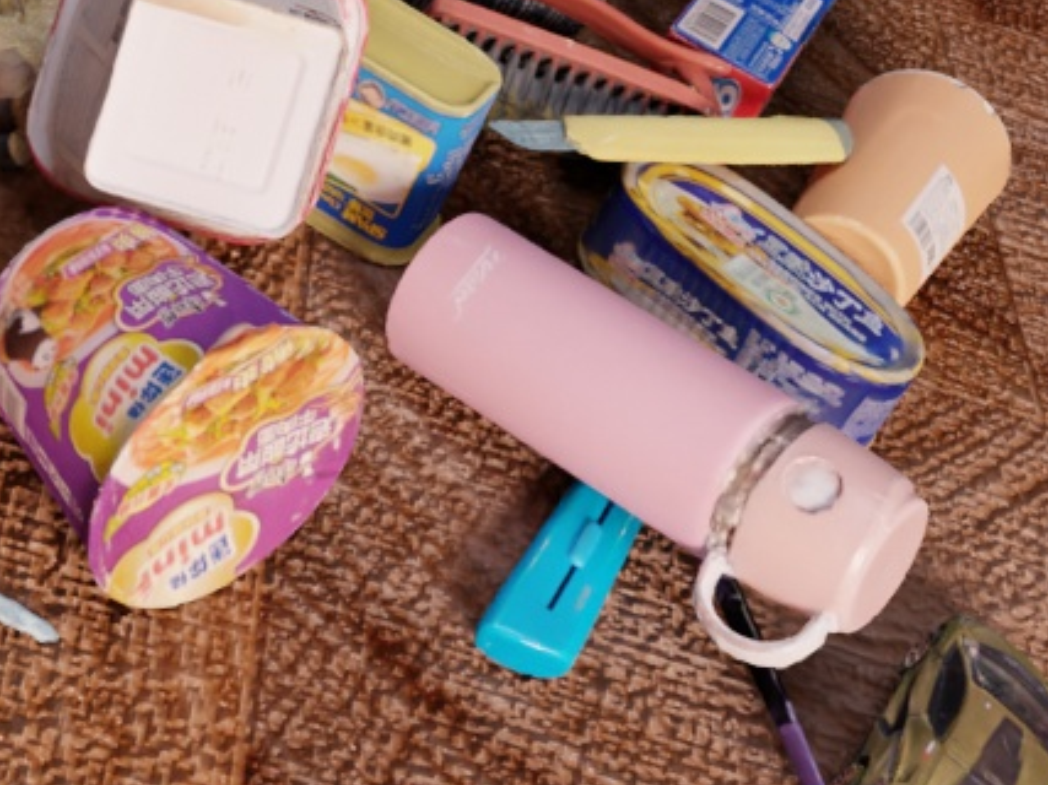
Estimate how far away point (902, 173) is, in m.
0.96
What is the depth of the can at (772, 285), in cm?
93.1
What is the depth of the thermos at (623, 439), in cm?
80.6
